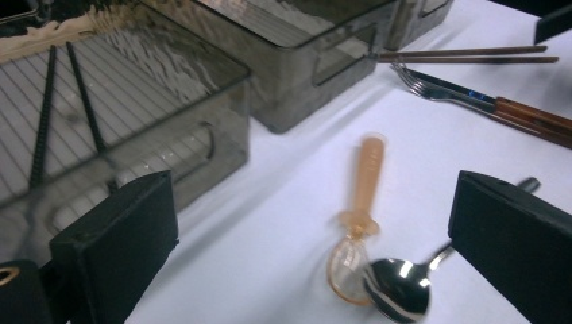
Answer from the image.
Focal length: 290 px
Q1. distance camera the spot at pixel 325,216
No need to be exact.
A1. Approximately 8 inches

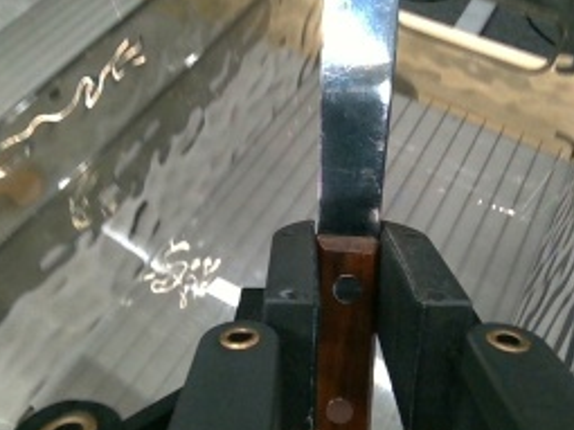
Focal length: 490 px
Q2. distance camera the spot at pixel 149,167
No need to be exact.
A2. Approximately 7 inches

